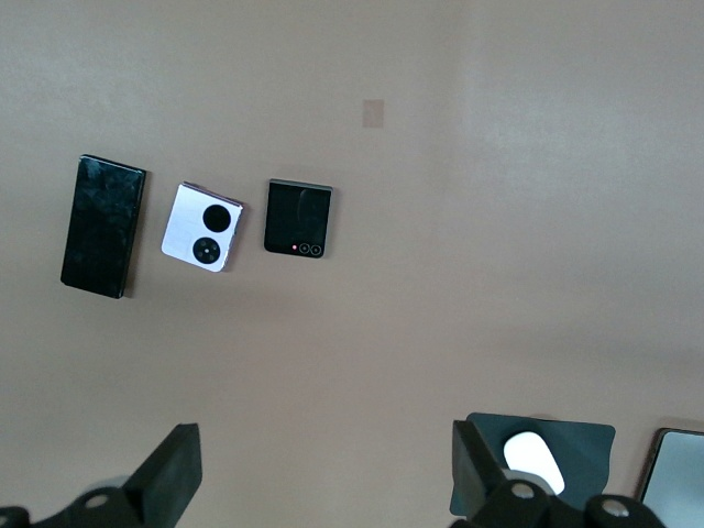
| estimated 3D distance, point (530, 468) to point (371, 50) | 55 centimeters |
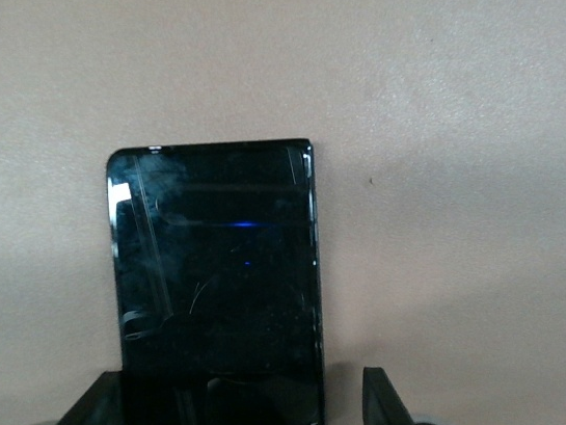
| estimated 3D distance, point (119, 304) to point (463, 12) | 16 centimeters |
